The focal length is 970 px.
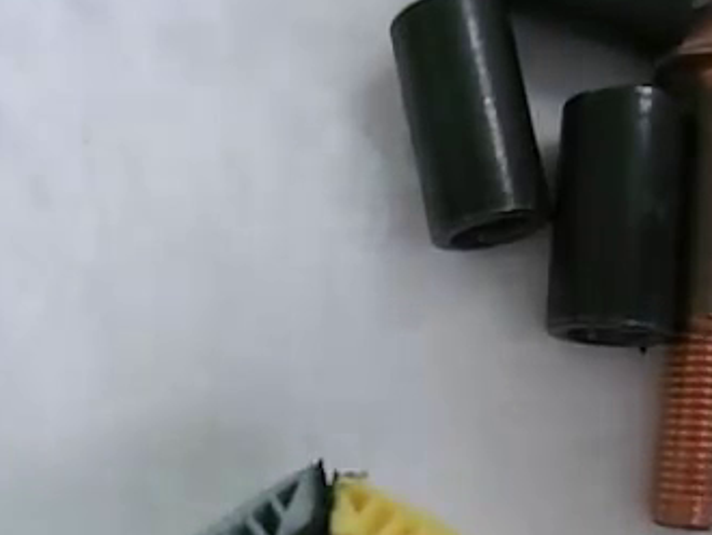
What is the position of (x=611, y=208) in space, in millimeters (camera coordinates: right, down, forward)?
(37, -9, 141)

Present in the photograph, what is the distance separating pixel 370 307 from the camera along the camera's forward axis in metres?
0.160

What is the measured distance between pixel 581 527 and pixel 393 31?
3.31 inches

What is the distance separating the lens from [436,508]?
0.150 m

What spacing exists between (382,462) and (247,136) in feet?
0.199

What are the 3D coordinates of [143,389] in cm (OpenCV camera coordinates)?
(-3.5, 2.0, 16.2)

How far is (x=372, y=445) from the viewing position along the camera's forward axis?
0.154 m

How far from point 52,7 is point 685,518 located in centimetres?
13.9

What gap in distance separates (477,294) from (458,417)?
0.020 meters

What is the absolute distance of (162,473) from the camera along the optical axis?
0.157 metres

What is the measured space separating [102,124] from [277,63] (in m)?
0.032

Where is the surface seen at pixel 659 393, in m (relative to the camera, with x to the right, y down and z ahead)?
(0.047, 0.020, 0.149)

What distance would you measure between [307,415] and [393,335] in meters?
0.019

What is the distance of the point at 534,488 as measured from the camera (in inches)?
5.88

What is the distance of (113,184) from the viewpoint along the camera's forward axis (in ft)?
0.564

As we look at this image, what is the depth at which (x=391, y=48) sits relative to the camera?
170 millimetres

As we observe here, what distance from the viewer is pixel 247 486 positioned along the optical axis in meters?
0.154

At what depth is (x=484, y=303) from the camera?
157 mm
